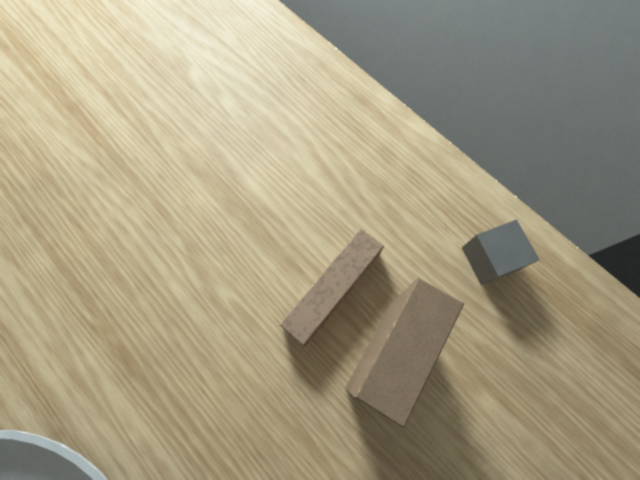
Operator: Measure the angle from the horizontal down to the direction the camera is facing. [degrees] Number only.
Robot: 72
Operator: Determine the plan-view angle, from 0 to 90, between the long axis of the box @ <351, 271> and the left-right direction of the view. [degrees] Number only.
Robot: 50
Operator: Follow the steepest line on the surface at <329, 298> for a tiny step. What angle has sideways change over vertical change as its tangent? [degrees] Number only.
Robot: 90
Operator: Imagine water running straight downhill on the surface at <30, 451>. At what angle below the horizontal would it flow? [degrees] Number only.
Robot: 28
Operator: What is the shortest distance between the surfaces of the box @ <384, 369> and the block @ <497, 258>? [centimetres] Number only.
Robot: 5
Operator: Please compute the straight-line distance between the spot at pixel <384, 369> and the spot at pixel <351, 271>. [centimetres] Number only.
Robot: 9
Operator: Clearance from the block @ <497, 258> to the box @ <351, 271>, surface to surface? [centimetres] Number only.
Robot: 6
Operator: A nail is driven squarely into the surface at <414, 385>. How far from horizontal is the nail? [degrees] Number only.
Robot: 90
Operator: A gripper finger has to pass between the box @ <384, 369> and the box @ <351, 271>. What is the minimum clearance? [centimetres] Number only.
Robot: 3
